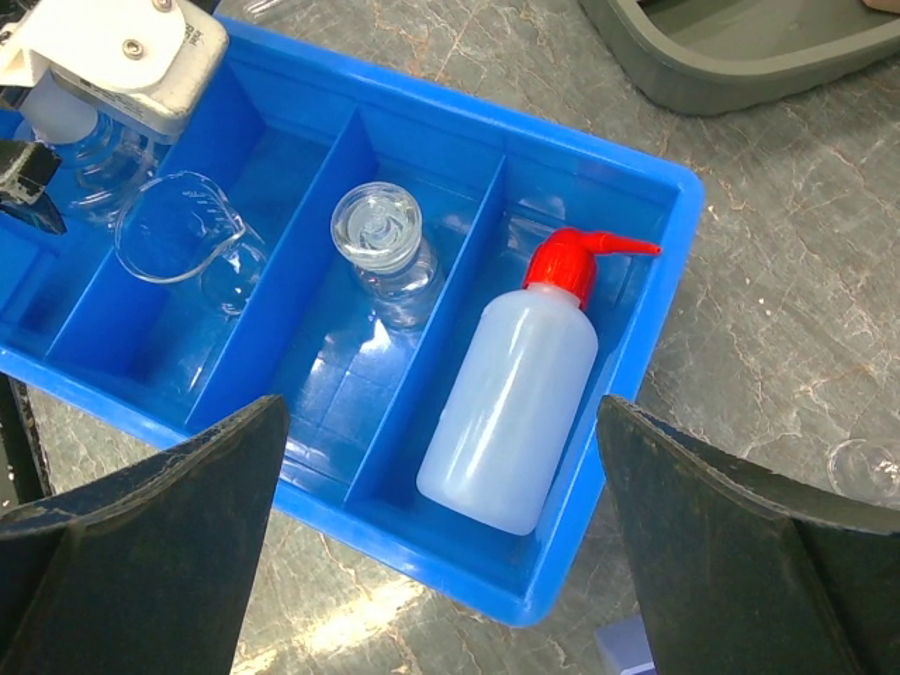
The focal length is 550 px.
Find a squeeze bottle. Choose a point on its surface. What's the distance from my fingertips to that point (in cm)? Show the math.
Where the fingertips would meet: at (440, 416), depth ≈ 14.9 cm
Squeeze bottle: at (498, 442), depth ≈ 23.9 cm
Ahead = object depth - fingertip depth = 23.9 - 14.9 = 9.0 cm
Right of the fingertips ≈ 2.4 cm
Down from the fingertips ≈ 2.4 cm
Straight-line distance = √(ahead² + right² + down²) = √(9.0² + 2.4² + 2.4²) = 9.6 cm
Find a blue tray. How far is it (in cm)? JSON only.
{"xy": [298, 123], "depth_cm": 32.6}
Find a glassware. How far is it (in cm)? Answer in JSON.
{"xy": [179, 231], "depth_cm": 30.6}
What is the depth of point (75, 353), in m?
0.28
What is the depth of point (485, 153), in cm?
27.2
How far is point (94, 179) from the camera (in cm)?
27.5
